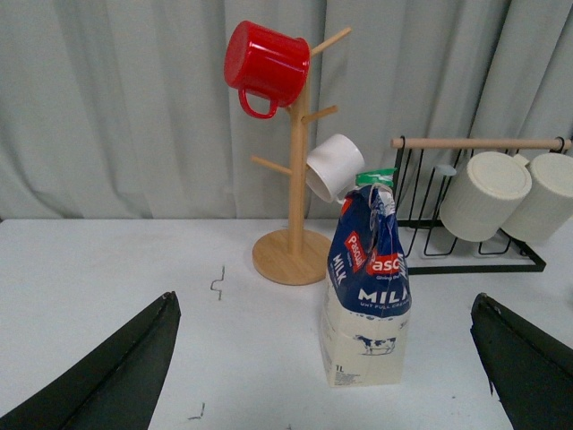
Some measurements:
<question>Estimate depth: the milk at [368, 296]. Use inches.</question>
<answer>Approx. 11.0 in</answer>
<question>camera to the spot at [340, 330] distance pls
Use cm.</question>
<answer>Approx. 31.3 cm</answer>
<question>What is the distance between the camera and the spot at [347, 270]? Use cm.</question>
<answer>Approx. 31.0 cm</answer>
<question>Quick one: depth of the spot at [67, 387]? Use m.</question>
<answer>Approx. 0.065 m</answer>
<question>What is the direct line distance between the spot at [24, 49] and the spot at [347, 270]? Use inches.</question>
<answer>Approx. 18.8 in</answer>
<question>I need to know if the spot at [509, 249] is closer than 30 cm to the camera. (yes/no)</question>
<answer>No</answer>
